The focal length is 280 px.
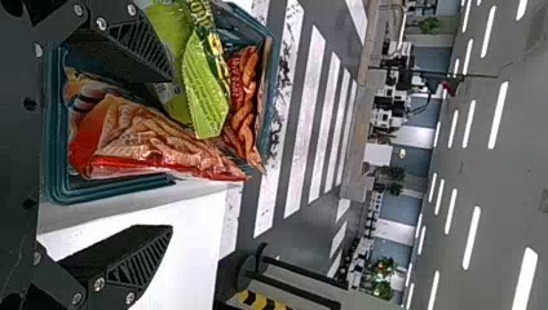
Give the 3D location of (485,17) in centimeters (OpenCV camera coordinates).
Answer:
(590.4, -382.0, 776.5)

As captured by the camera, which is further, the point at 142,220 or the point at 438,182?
the point at 438,182

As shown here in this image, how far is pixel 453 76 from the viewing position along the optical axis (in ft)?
17.84

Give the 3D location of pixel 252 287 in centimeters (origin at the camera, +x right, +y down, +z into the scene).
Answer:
(-20.3, 126.7, 263.9)

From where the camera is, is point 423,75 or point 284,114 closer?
point 284,114

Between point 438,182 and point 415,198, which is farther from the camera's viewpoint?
point 415,198

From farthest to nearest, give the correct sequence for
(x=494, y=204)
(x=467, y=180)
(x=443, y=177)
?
1. (x=443, y=177)
2. (x=467, y=180)
3. (x=494, y=204)

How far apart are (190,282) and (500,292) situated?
487.7cm

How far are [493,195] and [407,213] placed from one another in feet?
31.65

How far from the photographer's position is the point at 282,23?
2.42 meters

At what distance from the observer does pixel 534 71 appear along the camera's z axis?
4.14 metres

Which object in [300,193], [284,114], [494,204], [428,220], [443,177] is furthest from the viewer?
[428,220]

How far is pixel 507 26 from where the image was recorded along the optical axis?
578.4 cm

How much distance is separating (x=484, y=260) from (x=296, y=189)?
11.872 feet

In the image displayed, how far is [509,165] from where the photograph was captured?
4.34m

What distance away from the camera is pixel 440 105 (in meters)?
13.15

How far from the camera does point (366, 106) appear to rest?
6.95 metres

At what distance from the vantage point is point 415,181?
13616 millimetres

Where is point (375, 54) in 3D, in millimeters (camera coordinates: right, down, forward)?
(2349, -2297, 6476)

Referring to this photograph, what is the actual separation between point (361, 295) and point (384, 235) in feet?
41.28

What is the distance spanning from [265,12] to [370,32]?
4676 mm

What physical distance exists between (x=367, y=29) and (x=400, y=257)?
11692 mm

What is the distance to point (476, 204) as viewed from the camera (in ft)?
18.26
